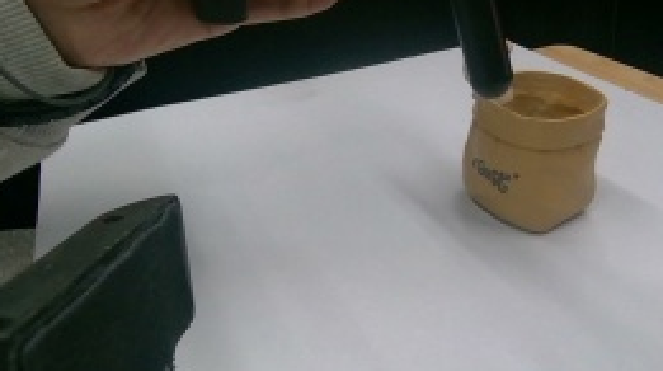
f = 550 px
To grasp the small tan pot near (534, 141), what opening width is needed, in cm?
Approx. 7.5cm

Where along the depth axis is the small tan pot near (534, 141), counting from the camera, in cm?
Approx. 30.6cm

